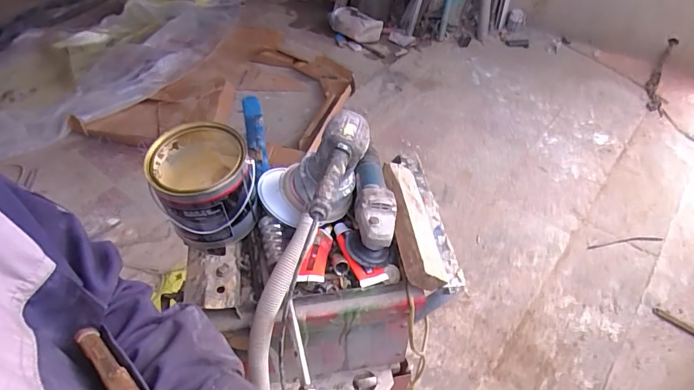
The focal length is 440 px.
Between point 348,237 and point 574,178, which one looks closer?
point 348,237

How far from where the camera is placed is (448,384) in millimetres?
1523

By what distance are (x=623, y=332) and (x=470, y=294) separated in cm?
56.1

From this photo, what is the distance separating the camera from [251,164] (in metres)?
0.73

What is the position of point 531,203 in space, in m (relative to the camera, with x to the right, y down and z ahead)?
(0.879, 0.041, 2.072)

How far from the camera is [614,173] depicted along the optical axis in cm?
217.2

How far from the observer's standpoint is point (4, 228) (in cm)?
26.4

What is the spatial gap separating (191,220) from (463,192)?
1623 millimetres

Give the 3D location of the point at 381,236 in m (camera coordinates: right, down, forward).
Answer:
(0.058, 0.070, 0.740)

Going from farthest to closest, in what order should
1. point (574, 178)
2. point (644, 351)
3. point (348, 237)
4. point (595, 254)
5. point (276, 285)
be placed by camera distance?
point (574, 178) → point (595, 254) → point (644, 351) → point (348, 237) → point (276, 285)

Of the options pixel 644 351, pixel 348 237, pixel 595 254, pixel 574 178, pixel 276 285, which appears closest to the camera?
pixel 276 285

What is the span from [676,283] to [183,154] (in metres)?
1.96

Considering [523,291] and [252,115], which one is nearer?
[252,115]

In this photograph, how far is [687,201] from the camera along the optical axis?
2.05 metres

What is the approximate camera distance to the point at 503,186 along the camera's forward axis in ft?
6.98

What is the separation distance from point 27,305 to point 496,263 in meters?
1.80

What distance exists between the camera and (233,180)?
68.6cm

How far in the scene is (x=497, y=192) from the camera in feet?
6.72

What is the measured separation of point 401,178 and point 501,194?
4.537 ft

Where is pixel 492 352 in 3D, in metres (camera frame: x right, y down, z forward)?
(0.523, 0.568, 1.566)

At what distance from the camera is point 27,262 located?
270 mm

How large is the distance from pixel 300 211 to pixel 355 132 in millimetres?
189

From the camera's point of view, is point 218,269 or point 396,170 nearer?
point 218,269
